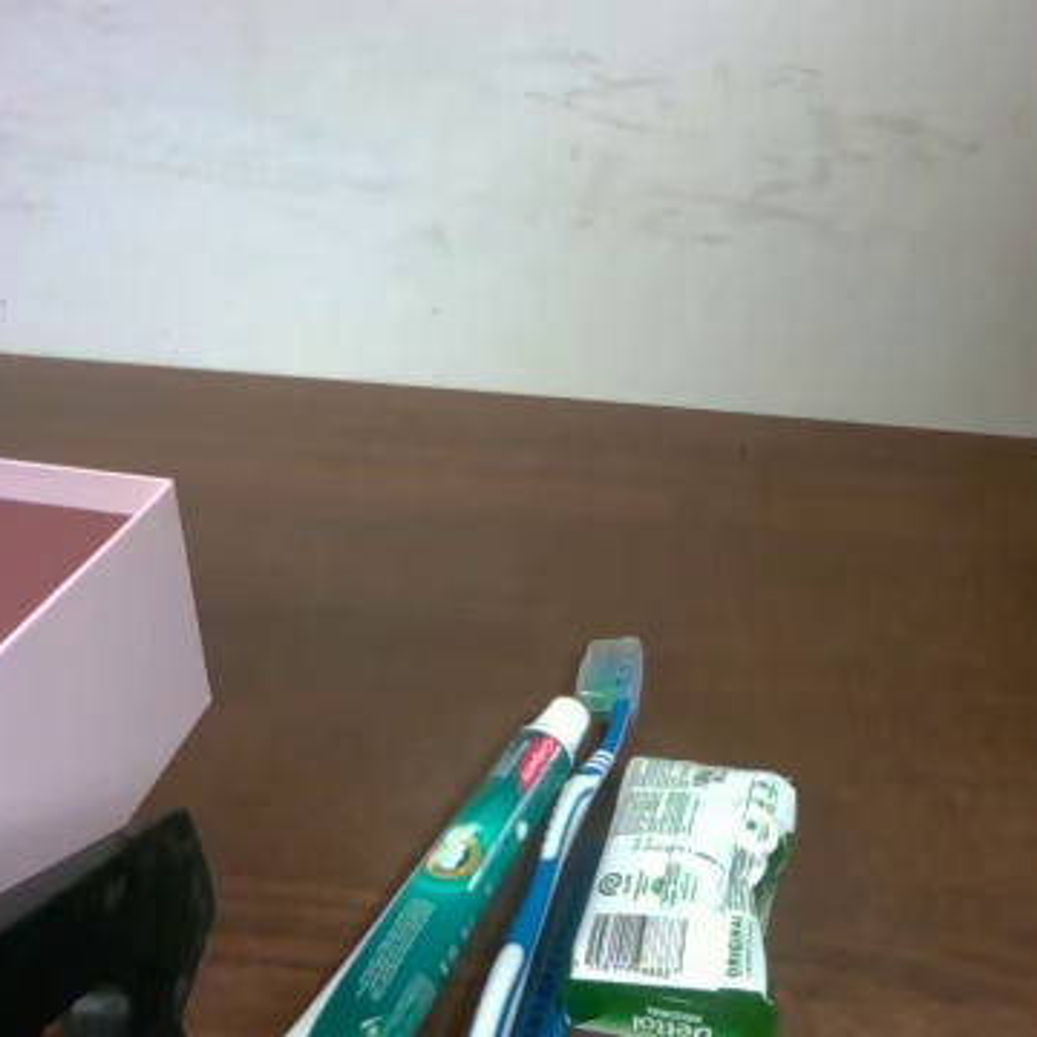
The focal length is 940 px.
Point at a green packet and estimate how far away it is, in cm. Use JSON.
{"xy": [666, 977], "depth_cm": 23.2}
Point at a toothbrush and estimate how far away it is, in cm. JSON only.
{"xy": [609, 689], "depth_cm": 35.2}
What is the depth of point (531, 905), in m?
0.271
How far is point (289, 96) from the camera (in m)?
0.525
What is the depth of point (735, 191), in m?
0.565
